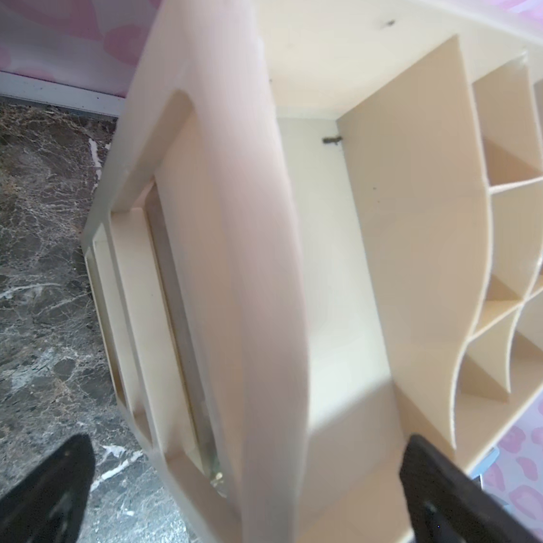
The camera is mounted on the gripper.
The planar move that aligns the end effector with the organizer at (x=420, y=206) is 6 centimeters to the right and 5 centimeters up.
